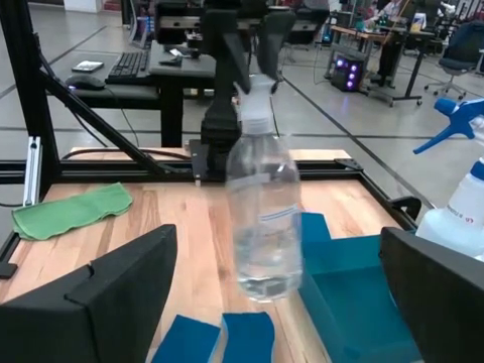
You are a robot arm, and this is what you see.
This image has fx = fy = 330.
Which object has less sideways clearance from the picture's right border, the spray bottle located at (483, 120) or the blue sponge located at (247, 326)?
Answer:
the spray bottle
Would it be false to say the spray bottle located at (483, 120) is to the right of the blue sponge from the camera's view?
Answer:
no
